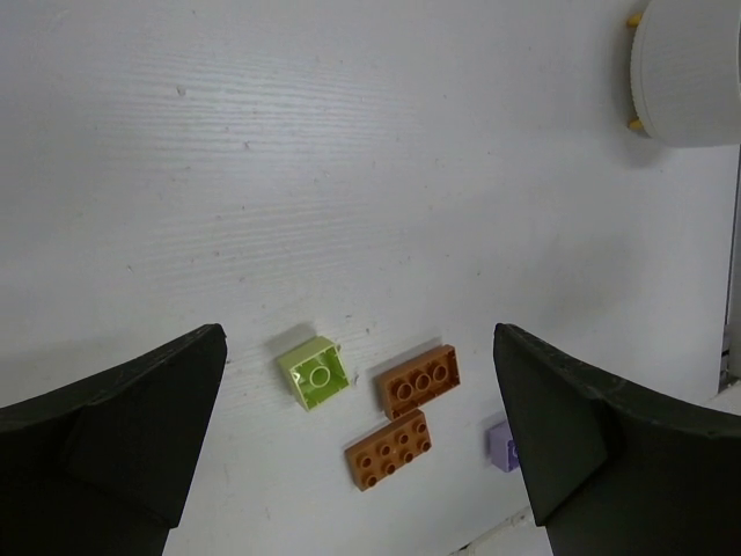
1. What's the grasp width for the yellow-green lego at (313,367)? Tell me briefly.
Approximately 3.3 centimetres.
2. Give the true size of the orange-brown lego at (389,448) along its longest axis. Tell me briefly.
It's 6.3 centimetres long.
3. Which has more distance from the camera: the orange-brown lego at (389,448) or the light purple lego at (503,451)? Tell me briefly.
The light purple lego is further.
